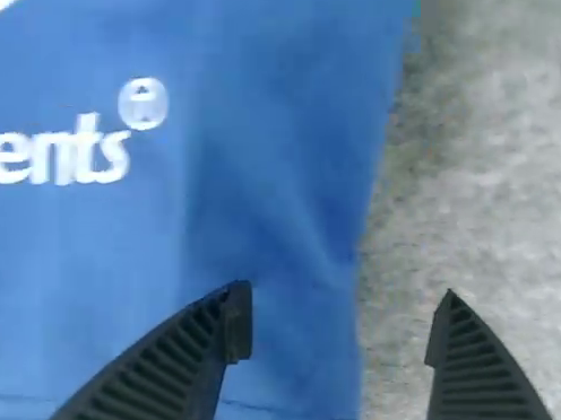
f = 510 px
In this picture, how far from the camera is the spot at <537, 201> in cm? 15.3
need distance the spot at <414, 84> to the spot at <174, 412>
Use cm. 10.8
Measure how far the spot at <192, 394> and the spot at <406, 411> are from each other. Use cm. 10.3
